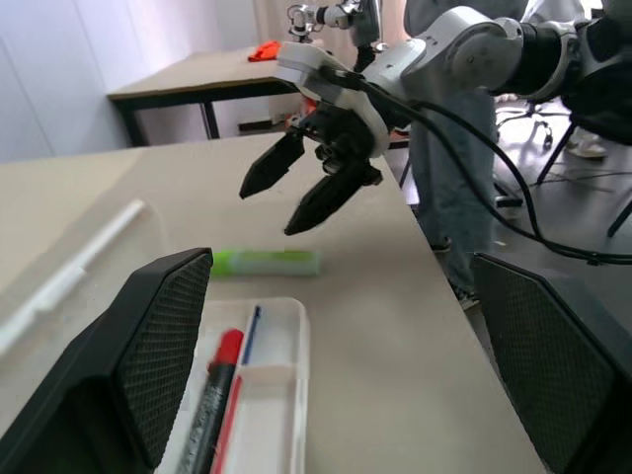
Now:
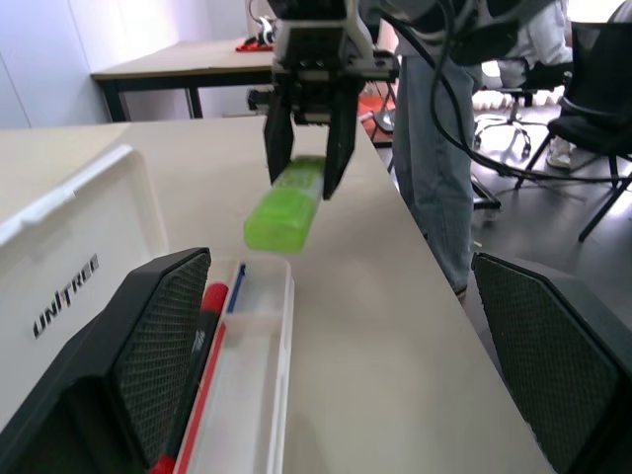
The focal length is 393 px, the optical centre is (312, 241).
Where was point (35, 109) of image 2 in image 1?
[55, 134]
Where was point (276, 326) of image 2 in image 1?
[292, 377]
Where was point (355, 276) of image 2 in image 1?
[371, 316]
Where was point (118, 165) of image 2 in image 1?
[127, 227]
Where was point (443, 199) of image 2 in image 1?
[463, 203]
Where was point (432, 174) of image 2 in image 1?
[449, 178]
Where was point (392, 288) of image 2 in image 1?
[410, 328]
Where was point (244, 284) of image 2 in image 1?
[259, 330]
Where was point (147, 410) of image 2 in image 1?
on the gripper
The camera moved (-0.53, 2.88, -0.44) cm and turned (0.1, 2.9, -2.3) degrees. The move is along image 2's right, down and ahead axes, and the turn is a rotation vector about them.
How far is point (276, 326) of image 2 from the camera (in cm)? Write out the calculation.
In image 1: (292, 377)
Lens distortion: small
Corrected for the turn = (292, 377) rotated by (-0.1, -2.9, 2.3) degrees = (266, 377)
Parallax in y = 377 − 326 = 51 px
Pixels from centre = 377 − 241 = 136 px
Depth = (focal length × move down − pixels from centre × move ahead) / parallax = (393 × 2.88 − 136 × (-0.44)) / 51 = (1131.84 − (-59.84)) / 51 = 1191.68 / 51 = 23.4 cm
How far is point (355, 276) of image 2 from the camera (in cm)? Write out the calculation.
In image 1: (371, 316)
Lens distortion: small
Corrected for the turn = (371, 316) rotated by (-0.1, -2.9, 2.3) degrees = (348, 318)
Parallax in y = 318 − 276 = 42 px
Pixels from centre = 318 − 241 = 77 px
Depth = (focal length × move down − pixels from centre × move ahead) / parallax = (393 × 2.88 − 77 × (-0.44)) / 42 = (1131.84 − (-33.88)) / 42 = 1165.72 / 42 = 27.8 cm
